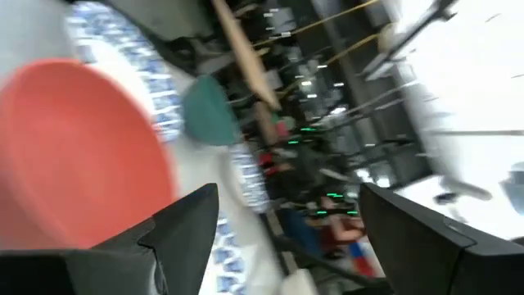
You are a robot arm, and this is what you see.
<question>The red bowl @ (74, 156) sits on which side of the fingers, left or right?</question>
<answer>Left.</answer>
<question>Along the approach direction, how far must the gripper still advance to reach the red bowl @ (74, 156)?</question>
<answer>11.8 cm.</answer>
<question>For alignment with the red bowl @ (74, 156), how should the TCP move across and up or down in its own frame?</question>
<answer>17.7 cm left; 2.8 cm down.</answer>
